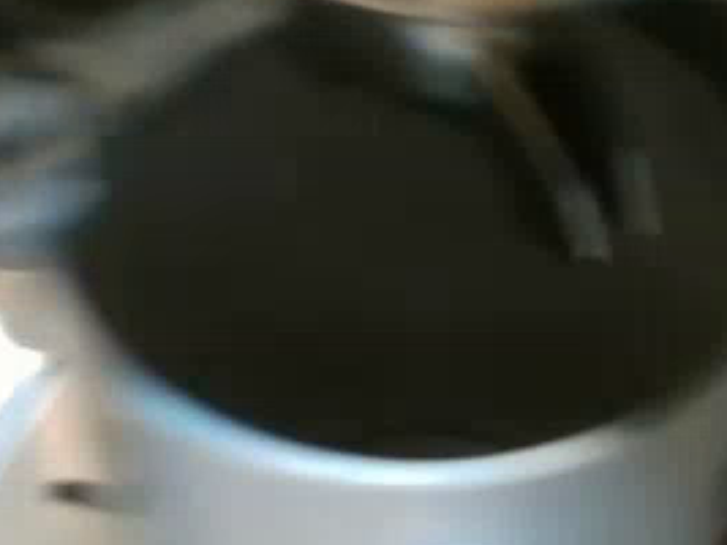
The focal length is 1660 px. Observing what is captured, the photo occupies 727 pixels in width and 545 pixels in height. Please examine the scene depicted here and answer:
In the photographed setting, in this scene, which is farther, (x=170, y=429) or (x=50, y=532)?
(x=50, y=532)

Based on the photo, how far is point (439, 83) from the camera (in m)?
0.153

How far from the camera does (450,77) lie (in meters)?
0.152

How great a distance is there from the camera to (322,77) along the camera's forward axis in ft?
0.520

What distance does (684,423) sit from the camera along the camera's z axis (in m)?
0.154

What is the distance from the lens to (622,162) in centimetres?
15.7

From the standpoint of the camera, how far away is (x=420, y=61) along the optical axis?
152 mm

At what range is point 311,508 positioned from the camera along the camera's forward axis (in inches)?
6.00

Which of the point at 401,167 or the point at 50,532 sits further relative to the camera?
the point at 50,532

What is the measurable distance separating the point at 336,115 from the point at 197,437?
33 millimetres

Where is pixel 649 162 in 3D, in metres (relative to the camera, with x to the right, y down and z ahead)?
(0.028, -0.011, 0.161)

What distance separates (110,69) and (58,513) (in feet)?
0.494

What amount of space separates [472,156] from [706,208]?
0.025m

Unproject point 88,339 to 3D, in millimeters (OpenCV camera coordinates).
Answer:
(-25, 6, 156)

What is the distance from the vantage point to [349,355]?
0.516 ft

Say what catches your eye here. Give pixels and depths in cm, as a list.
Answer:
- mug [456,478]: 14.8 cm
